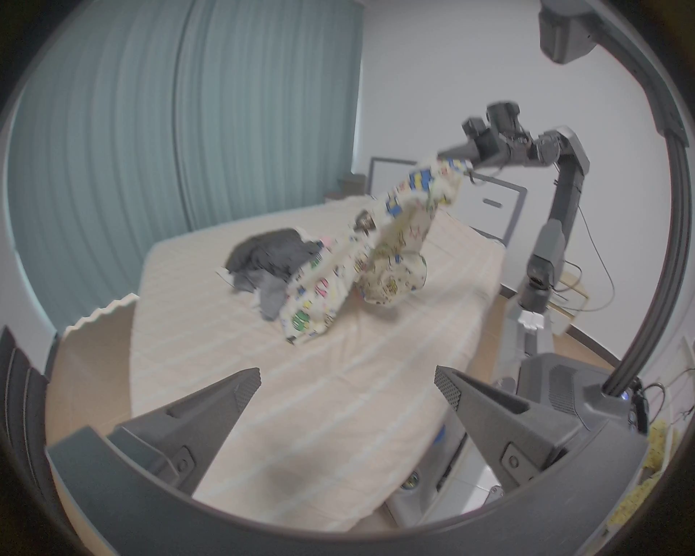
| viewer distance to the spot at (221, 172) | 113 centimetres |
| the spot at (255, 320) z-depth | 47 centimetres |
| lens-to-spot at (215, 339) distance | 41 centimetres |
